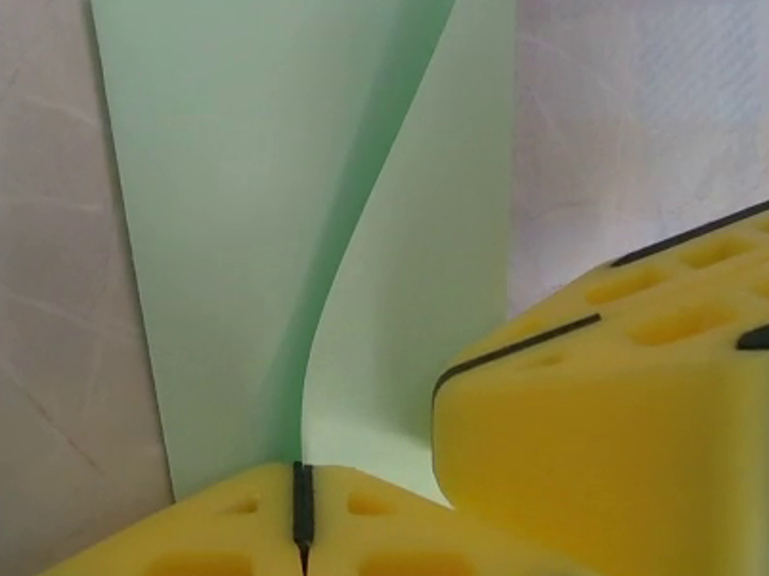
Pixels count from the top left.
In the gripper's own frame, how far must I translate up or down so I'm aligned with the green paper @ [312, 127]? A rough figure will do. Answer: up by 4 centimeters
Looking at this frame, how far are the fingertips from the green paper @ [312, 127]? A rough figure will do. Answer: 5 centimeters
